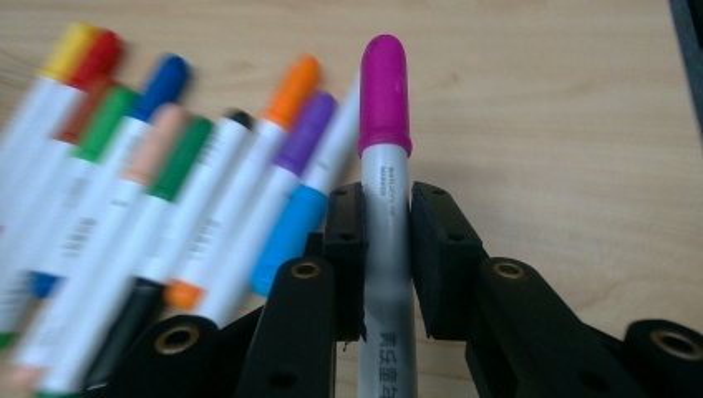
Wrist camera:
how far the surface at [491, 320] from the magenta cap at [383, 100]
(A) 38 mm (B) 75 mm
(B)

Is the magenta cap at [383, 100] less than 290 mm out from the lens?
(A) Yes (B) No
(A)

Please compare the surface at [317, 206] and the surface at [491, 320] and say which is nearer to the camera.
(A) the surface at [491, 320] (B) the surface at [317, 206]
(A)

Give the depth of the surface at [612, 47] relative to the camera.
(A) 132 mm (B) 187 mm
(B)

Judging from the image, how far is the surface at [317, 206] from the surface at [186, 67]?
(A) 59 mm (B) 258 mm (C) 124 mm (D) 539 mm
(C)

